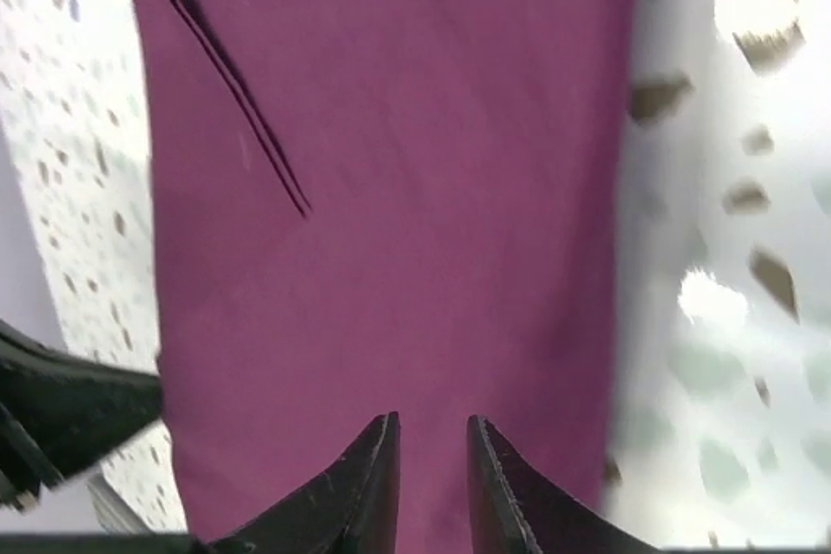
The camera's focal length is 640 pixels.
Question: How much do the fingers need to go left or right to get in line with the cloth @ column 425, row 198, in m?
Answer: 0.003 m left

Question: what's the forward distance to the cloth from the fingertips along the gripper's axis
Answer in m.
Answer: around 0.103 m

